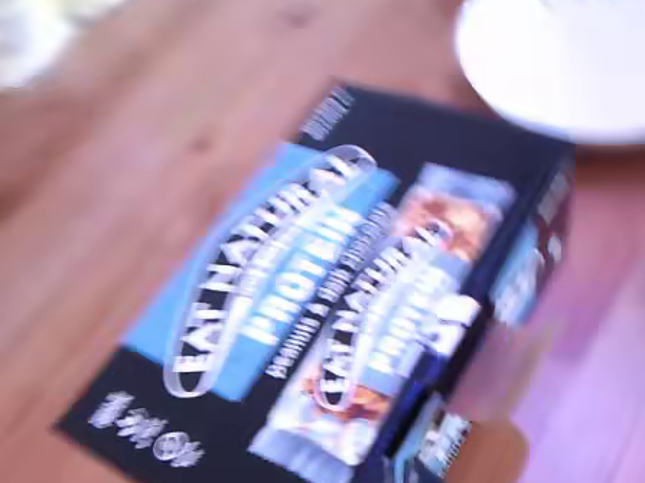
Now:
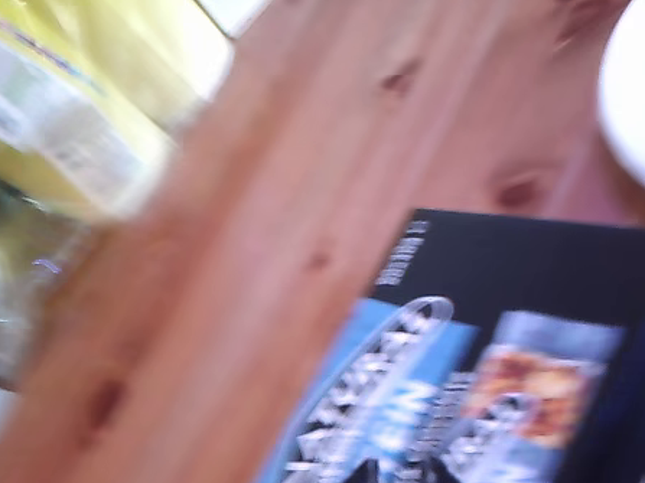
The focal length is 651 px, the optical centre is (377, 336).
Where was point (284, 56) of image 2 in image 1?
out of view
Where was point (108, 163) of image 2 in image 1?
[8, 26]
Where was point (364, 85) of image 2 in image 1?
[267, 14]
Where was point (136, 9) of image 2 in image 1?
out of view
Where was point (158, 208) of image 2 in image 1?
[46, 86]
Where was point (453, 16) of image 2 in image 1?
out of view
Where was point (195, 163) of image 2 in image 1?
[92, 54]
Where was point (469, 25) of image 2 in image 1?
out of view
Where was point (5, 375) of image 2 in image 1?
out of view
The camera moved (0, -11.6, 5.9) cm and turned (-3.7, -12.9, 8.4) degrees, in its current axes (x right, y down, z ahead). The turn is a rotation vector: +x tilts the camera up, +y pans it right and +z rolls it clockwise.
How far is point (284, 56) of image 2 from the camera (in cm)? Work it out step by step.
Same point in image 1: out of view, so can't triangulate
Depth by eye ~ 57.1 cm
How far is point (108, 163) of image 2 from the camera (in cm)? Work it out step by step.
Same point in image 1: (8, 26)
Lens distortion: small
Without the rotation = (8, 26) rotated by (3.7, 12.9, -8.4) degrees = (135, 51)
Parallax in y = 51 - 163 = -112 px
Pixels from centre = 51 - 336 = -285 px
Depth = (focal length * move down - pixels from centre * move ahead) / parallax = (651 * (-11.6) - (-285) * 5.9) / (-112) = (-7551.6 - (-1681.5)) / (-112) = -5870.1 / (-112) = 52.4 cm
